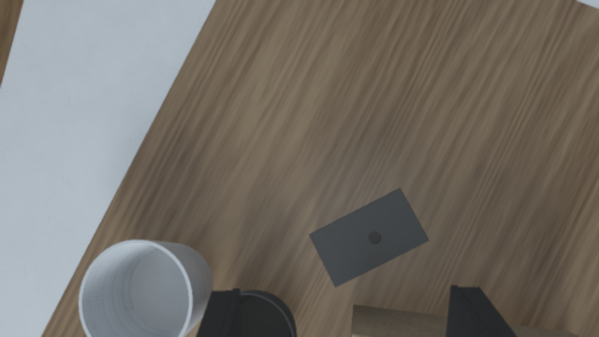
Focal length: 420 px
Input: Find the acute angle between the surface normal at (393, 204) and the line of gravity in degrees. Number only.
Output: 0
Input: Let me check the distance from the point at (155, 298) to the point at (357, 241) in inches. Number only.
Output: 7.3
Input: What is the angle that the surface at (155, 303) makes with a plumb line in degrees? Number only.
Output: 90
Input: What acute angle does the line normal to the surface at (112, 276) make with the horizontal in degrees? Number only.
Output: 6
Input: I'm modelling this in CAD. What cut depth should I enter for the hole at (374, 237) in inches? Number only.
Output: 0.2
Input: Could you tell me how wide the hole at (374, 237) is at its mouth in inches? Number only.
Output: 0.3
